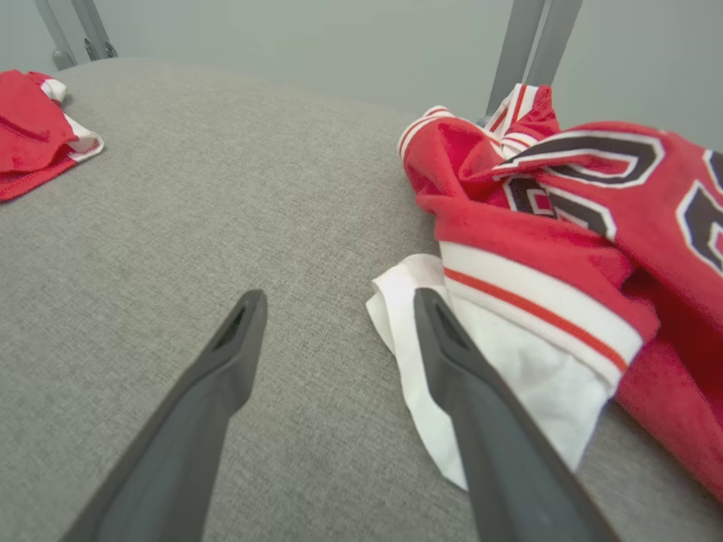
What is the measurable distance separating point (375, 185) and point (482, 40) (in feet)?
1.387

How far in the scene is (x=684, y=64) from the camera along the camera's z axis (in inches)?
17.29

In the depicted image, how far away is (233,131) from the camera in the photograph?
28.6cm

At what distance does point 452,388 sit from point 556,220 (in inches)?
3.10

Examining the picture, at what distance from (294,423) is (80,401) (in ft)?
0.302

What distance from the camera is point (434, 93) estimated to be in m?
0.609

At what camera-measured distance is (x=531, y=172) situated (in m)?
0.154

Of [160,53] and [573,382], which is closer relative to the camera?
[573,382]

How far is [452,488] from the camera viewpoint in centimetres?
12.7

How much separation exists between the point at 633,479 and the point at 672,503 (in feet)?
0.042

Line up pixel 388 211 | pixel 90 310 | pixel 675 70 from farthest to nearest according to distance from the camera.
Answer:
pixel 675 70, pixel 388 211, pixel 90 310

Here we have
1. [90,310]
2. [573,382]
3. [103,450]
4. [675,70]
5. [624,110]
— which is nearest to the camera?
[573,382]

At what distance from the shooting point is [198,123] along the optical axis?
297 millimetres

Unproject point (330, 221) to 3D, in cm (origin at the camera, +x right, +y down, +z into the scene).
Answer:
(-1.8, -2.8, 21.3)

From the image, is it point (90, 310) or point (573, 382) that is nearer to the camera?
point (573, 382)

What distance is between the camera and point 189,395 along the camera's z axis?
7.0 cm

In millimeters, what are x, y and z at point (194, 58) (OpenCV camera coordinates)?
(-377, -484, 801)

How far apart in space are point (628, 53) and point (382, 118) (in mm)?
360

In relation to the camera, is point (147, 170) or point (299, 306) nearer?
point (299, 306)

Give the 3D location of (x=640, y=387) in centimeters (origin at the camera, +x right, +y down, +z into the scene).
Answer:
(9.5, 4.0, 13.4)

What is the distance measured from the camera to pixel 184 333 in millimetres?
163

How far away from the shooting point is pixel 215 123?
0.968 ft

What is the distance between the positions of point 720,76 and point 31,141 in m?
0.688
